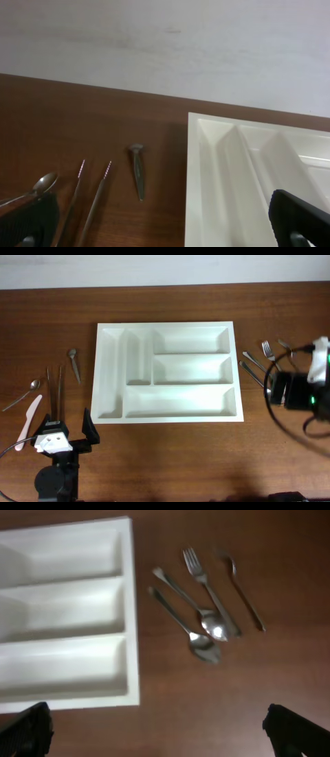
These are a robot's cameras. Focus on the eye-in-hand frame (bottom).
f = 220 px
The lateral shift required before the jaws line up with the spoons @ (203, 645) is 80 millimetres right.
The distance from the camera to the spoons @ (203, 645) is 409 millimetres.
